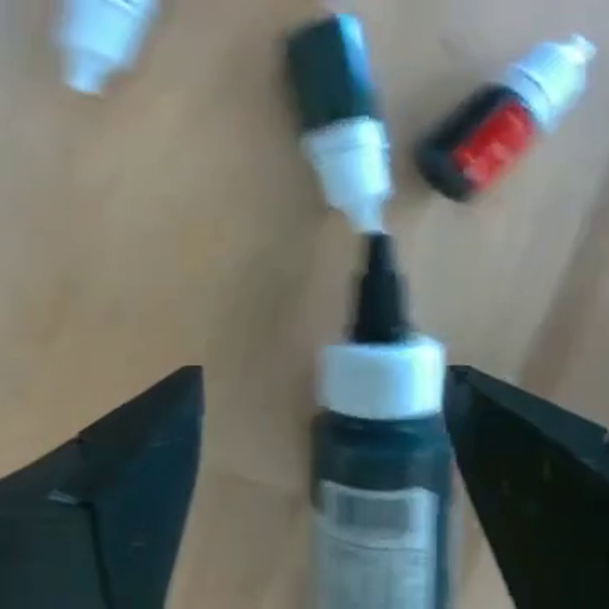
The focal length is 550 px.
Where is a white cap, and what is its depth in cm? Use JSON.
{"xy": [383, 379], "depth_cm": 11.6}
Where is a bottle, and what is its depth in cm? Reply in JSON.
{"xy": [469, 151], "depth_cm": 12.6}
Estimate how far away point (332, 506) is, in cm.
12.1
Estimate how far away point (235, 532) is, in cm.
14.6
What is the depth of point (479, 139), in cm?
12.6
